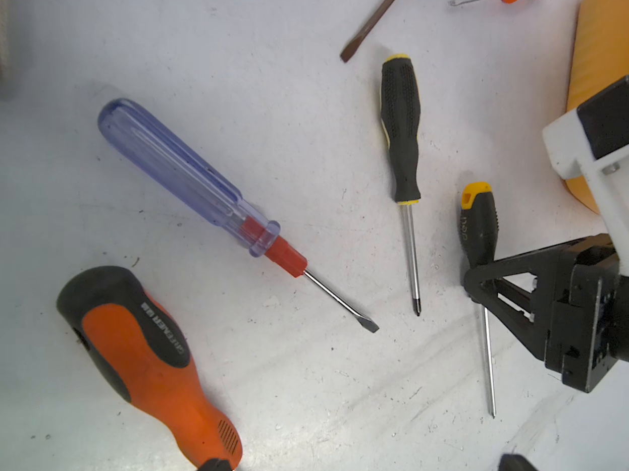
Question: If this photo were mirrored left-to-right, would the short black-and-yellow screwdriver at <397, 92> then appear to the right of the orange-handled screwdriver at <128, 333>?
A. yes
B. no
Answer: B

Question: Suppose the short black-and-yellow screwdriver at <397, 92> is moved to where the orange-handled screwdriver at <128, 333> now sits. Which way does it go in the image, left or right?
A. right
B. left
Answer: B

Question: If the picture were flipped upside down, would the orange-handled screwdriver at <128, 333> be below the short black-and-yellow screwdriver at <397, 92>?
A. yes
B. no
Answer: B

